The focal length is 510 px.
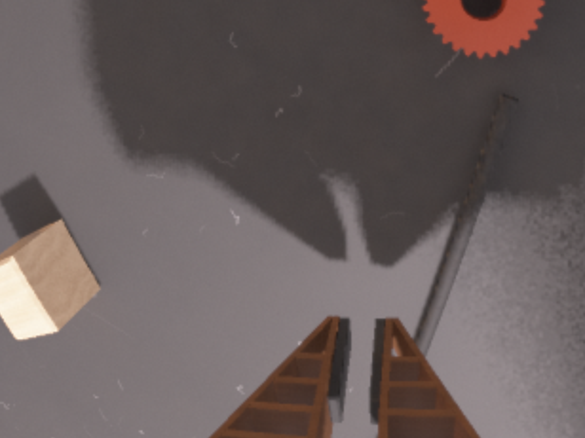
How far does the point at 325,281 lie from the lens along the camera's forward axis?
138 millimetres

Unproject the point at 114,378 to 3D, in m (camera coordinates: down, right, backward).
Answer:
(0.064, -0.075, -0.193)

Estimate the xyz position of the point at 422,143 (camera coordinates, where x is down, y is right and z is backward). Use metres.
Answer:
(-0.018, 0.030, -0.113)

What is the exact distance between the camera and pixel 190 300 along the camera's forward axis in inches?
6.23

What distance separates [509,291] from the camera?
12.2 centimetres

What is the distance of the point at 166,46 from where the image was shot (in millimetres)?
123

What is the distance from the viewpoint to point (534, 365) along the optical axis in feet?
0.426

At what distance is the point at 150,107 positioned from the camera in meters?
0.132

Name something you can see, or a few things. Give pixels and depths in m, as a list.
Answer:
- cube [38, 281]: 0.146 m

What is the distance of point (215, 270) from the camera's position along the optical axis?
14.9cm

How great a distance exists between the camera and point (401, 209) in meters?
0.122
